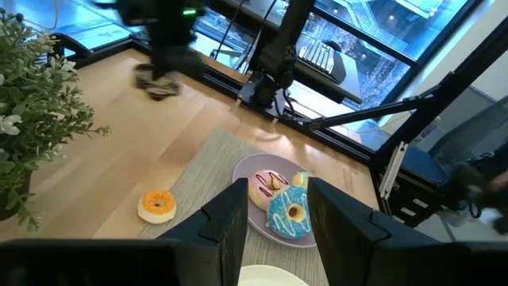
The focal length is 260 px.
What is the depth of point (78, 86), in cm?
49.3
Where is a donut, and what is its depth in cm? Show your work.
Location: (288, 209)
Edges: (285, 190), (290, 239)
Size in pixels = √((290 − 285)² + (239 − 190)²) = 49 px
Actual size ≈ 7.6 cm
Depth = focal length × actual size ÷ size in pixels = 260 × 7.6 ÷ 49 = 40.3 cm
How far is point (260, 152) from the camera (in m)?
0.58
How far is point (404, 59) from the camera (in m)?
3.15
